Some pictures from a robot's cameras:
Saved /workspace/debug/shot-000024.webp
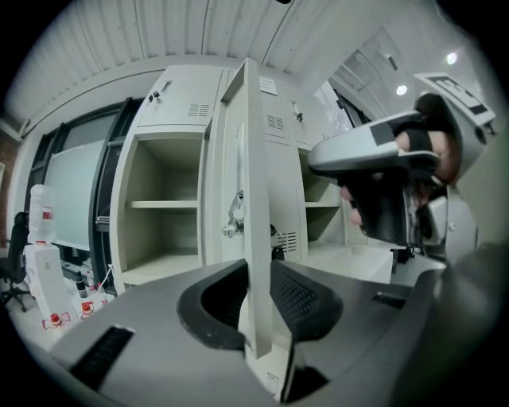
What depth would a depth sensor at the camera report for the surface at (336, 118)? 743 mm
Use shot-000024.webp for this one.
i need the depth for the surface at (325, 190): 624 mm
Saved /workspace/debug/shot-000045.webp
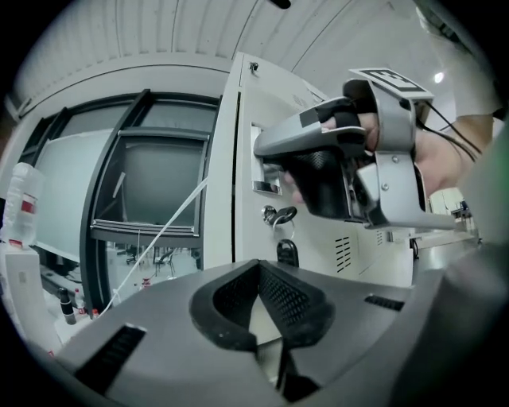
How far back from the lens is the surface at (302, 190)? 117 mm
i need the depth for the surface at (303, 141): 85 mm
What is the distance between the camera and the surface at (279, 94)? 255 mm
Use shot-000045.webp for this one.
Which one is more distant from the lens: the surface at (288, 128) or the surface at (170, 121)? the surface at (170, 121)
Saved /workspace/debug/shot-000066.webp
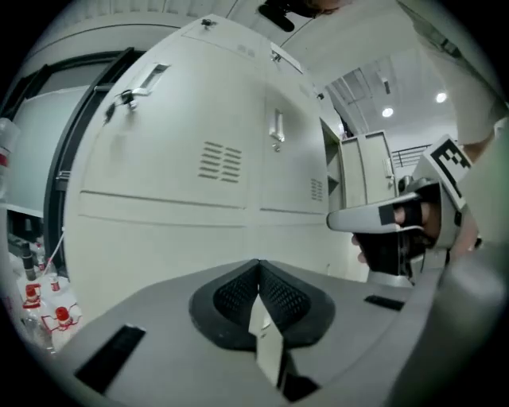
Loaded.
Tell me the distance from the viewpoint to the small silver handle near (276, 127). 273 mm
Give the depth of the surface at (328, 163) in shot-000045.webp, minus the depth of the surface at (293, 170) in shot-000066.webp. -196 mm
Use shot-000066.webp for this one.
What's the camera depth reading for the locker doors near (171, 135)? 147 mm
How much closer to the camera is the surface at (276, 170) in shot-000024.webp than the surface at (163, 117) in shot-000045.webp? 545 mm
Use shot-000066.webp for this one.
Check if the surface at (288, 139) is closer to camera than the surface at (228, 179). no
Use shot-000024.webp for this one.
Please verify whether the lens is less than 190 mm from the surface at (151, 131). no
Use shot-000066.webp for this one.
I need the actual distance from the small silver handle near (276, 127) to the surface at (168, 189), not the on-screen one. 277 mm
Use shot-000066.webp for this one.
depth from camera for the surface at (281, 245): 267 mm
